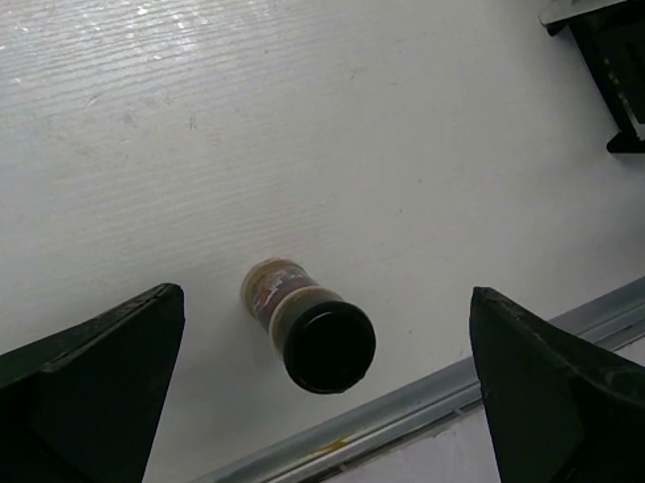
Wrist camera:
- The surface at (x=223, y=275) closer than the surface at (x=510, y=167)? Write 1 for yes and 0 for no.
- 1
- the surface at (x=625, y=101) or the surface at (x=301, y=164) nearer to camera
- the surface at (x=301, y=164)
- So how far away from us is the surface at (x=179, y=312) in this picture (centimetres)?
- 15.3 centimeters
